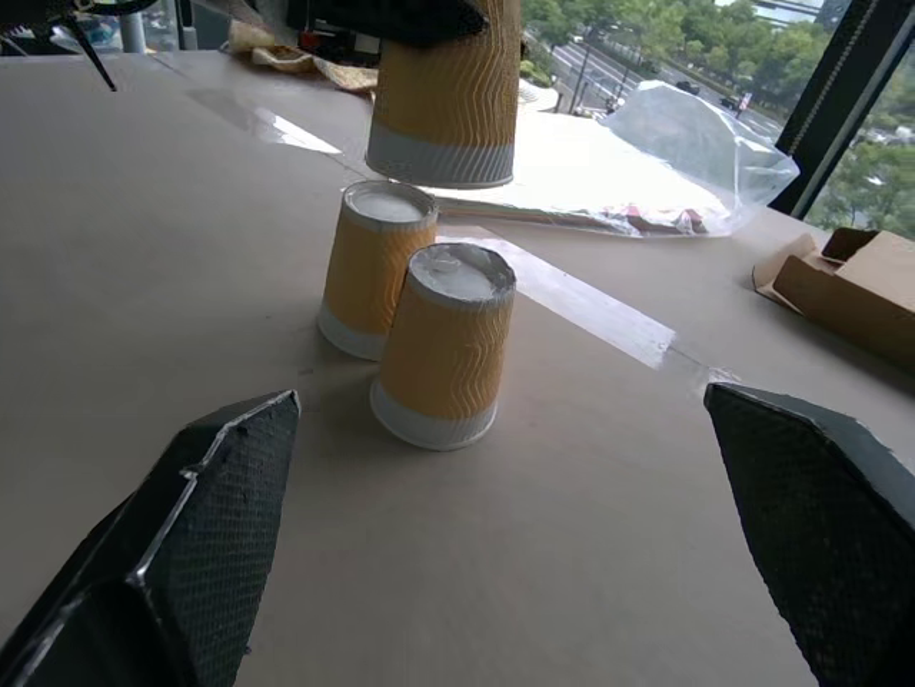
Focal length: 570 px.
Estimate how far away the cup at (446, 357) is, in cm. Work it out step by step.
Actual span ≈ 10.0 cm
Edge pixels: (420, 445), (479, 247)
Apparent span = √((479 − 420)² + (445 − 247)²) = 207 px
Depth = focal length × actual span / apparent span = 570 × 10.0 / 207 = 27.5 cm
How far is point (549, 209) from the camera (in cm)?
50.6
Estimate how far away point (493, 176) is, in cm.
27.5
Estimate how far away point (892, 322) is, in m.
0.426
